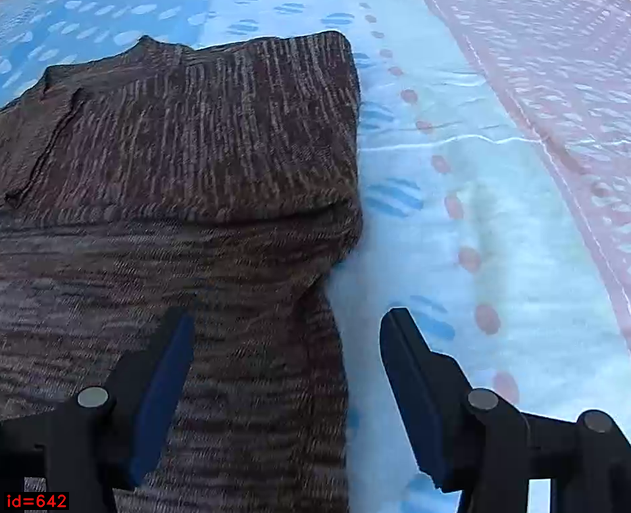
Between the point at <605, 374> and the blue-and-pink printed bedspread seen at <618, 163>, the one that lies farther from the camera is the blue-and-pink printed bedspread seen at <618, 163>.
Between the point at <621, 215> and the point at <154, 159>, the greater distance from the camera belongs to the point at <154, 159>.
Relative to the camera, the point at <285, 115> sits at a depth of 24.6 cm.
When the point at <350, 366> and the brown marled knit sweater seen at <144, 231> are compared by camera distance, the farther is the brown marled knit sweater seen at <144, 231>.
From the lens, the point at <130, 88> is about 28.8 cm away.
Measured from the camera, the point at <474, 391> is 7.9 cm away.
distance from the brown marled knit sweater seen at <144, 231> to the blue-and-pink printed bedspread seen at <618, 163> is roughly 28.6 cm
